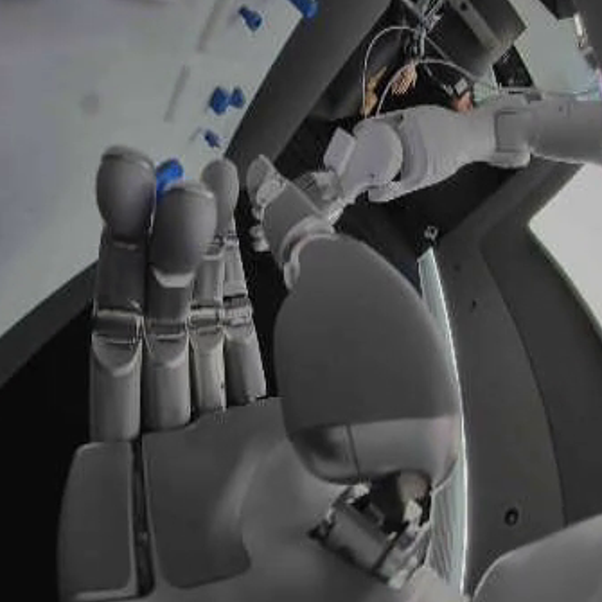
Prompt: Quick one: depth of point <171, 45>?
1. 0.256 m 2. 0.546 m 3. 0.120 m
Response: 3.

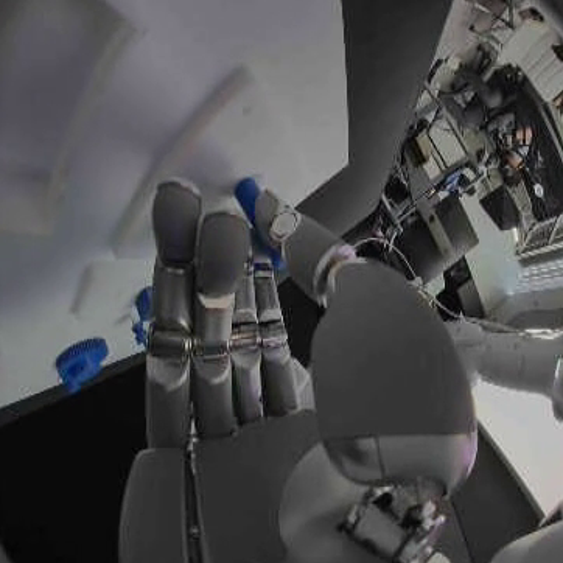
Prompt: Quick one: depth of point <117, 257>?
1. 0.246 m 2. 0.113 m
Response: 2.

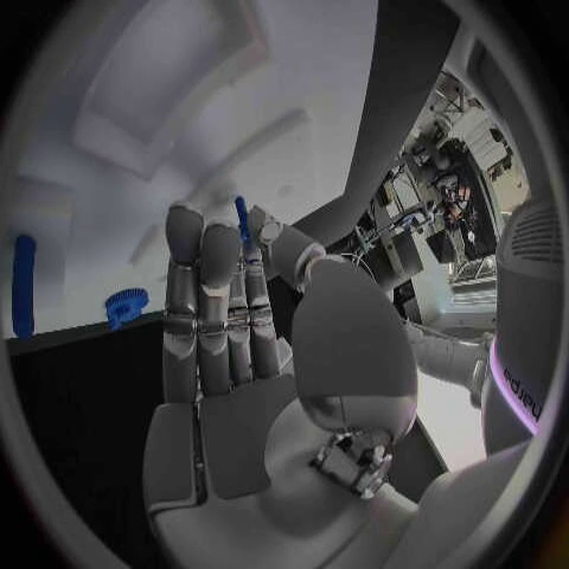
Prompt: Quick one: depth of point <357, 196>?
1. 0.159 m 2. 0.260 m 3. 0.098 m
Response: 2.

